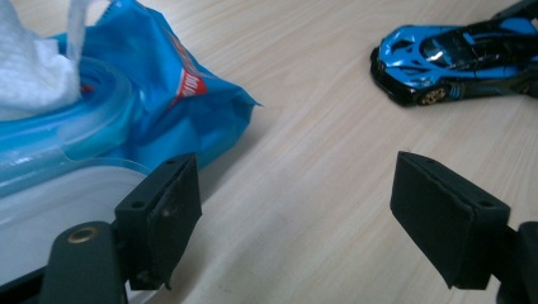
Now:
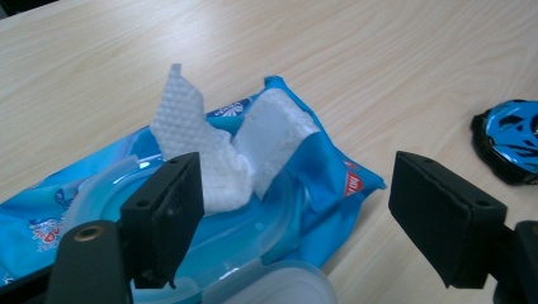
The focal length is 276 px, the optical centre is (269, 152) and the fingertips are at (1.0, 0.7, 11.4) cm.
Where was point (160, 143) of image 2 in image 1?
out of view
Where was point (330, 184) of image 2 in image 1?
[164, 83]
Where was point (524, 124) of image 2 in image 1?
[414, 47]
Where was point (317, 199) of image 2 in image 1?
[154, 101]
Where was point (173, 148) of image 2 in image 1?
out of view
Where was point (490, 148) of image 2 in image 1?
[383, 73]
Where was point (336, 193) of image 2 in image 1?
[169, 91]
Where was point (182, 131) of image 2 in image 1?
out of view
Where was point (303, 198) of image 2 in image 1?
[138, 100]
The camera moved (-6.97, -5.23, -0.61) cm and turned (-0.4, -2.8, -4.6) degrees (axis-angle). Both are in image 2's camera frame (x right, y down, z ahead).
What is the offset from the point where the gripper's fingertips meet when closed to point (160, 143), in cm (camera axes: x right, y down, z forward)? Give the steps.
In image 1: out of view, so can't triangulate
Estimated depth ≈ 12.3 cm
Right of the camera = (x - centre x) × depth / focal length = (160 - 269) × 12.3 / 276 = -4.9 cm
Down from the camera = (y - centre y) × depth / focal length = (143 - 152) × 12.3 / 276 = -0.4 cm
From the fingertips = (right, down, depth) - fingertips = (-4.9, -0.4, 12.3) - (1.0, 0.7, 11.4) = (-5.9, -1.1, 0.9) cm
Between the fingers? no
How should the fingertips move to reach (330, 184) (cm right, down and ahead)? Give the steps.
In image 1: (164, 83)
Lens distortion: small
Without the rotation = (164, 83) rotated by (0.4, 2.8, 4.6) degrees = (185, 75)
Shift in x = 185 - 330 = -145 px
Pixels from centre = 185 - 269 = -84 px
Depth = (focal length × move right - pixels from centre × move ahead) / shift = (276 × (-6.97) - (-84) × (-0.61)) / (-145) = (-1923.72 - 51.24) / (-145) = -1974.96 / (-145) = 13.6 cm
Right of the camera = (x - centre x) × depth / focal length = (330 - 269) × 13.6 / 276 = 3.0 cm
Down from the camera = (y - centre y) × depth / focal length = (184 - 152) × 13.6 / 276 = 1.6 cm
From the fingertips = (right, down, depth) - fingertips = (3.0, 1.6, 13.6) - (1.0, 0.7, 11.4) = (2.0, 0.9, 2.2) cm
Between the fingers? no
